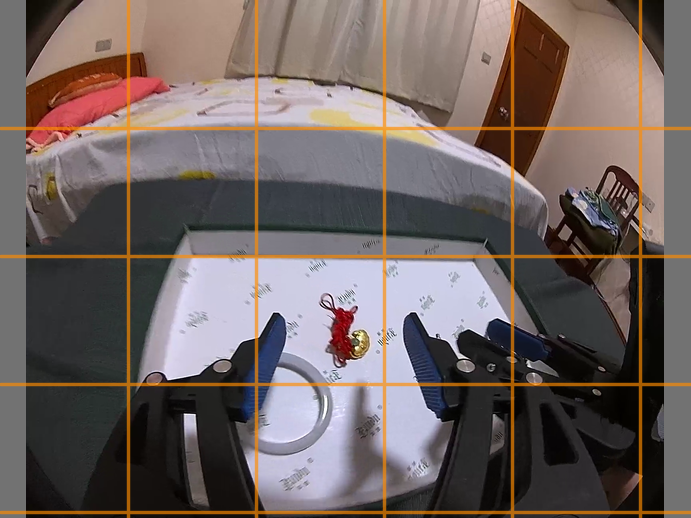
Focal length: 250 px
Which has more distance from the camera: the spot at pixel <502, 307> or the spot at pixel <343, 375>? The spot at pixel <502, 307>.
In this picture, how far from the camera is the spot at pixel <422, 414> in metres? 0.142 m.
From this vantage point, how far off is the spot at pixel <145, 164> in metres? 0.329 m.
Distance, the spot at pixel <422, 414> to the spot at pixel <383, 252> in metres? 0.156 m.
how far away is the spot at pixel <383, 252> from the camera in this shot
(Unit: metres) 0.246 m.
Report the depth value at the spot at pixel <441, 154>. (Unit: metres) 0.405 m.
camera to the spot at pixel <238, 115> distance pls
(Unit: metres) 0.395 m.
